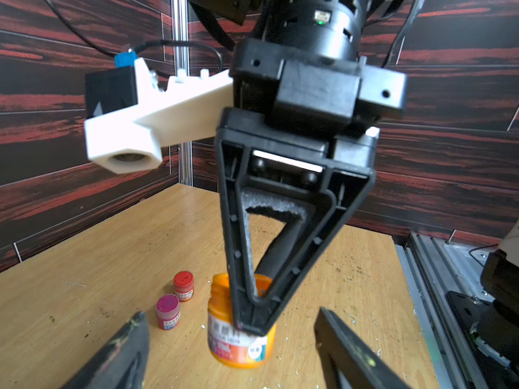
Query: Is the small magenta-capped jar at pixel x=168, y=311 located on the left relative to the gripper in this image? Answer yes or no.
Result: Yes
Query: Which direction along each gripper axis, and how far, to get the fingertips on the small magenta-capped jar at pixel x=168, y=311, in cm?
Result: left: 8.6; down: 18.5; forward: 14.3
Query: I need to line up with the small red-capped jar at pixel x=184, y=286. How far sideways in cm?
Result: left: 7.3
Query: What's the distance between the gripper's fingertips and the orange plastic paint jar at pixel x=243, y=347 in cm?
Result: 1.4
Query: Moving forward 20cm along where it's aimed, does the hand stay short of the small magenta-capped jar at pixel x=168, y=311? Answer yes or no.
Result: No
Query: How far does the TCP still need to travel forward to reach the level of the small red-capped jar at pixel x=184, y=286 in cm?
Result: 19.0
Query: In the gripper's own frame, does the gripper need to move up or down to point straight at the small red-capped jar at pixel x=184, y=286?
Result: down
